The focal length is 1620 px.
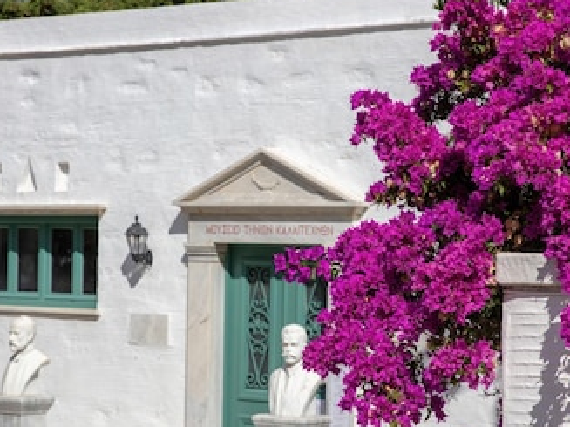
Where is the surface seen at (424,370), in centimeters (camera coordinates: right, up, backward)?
(48, -54, -558)

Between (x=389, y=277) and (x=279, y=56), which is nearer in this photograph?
(x=389, y=277)

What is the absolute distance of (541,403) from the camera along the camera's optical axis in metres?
4.90

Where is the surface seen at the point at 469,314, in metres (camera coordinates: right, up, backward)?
(0.62, -0.34, -5.39)

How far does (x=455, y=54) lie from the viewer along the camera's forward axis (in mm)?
5907

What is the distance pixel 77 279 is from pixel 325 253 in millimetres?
6934

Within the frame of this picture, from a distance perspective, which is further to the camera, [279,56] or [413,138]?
[279,56]

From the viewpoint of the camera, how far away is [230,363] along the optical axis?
38.9ft

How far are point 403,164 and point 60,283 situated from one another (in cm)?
753

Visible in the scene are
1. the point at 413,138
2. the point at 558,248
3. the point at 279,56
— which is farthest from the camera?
the point at 279,56

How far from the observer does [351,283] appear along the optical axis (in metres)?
5.61

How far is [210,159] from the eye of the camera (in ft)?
38.9

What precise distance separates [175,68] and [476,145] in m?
7.12

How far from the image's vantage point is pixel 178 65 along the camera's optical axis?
12.1 meters

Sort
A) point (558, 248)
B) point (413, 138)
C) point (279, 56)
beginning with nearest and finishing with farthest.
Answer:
point (558, 248) < point (413, 138) < point (279, 56)

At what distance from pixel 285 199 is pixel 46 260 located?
250 cm

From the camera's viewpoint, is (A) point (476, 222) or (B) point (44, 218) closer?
(A) point (476, 222)

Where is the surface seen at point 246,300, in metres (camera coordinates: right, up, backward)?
(-0.28, -0.64, -11.84)

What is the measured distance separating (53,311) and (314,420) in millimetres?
3277

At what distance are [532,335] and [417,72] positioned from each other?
1.48m

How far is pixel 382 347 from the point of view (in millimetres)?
5494

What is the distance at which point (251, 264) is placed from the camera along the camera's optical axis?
38.8ft

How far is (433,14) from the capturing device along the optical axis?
10806 mm
